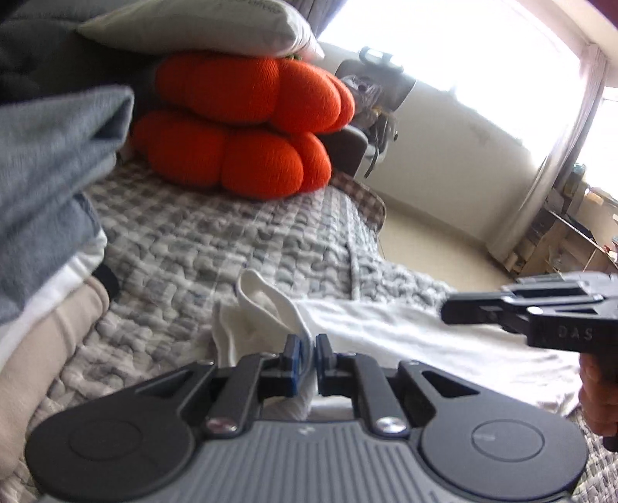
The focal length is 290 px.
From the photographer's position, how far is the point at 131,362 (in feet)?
0.521

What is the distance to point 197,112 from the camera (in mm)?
353

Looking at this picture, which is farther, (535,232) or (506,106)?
(535,232)

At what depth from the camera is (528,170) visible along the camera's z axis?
1.862 metres

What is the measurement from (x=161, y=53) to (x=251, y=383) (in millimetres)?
508

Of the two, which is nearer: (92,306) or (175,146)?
(92,306)

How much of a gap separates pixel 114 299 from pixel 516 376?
0.394m

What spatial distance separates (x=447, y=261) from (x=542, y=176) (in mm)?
1290

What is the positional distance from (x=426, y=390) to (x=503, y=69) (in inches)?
108.20

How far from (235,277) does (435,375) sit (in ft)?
0.660

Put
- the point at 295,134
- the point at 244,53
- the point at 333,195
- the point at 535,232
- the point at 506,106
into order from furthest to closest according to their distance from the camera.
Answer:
the point at 535,232
the point at 506,106
the point at 333,195
the point at 295,134
the point at 244,53

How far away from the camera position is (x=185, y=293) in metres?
0.222

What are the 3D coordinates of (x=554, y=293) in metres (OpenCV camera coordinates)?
(0.171, 0.015, 0.144)

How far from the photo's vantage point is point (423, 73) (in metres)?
1.686

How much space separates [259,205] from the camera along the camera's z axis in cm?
40.4

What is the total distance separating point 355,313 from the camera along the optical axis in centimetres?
23.6

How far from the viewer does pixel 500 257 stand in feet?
6.817

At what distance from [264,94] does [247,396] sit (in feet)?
1.255

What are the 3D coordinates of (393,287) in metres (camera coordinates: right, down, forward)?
(0.094, 0.016, 0.301)

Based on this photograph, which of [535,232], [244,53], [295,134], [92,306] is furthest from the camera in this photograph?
[535,232]

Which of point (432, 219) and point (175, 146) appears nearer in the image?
point (175, 146)

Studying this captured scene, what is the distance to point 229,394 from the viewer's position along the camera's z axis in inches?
3.00

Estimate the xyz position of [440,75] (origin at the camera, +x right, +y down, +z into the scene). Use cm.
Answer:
(103.4, -152.3, 166.8)
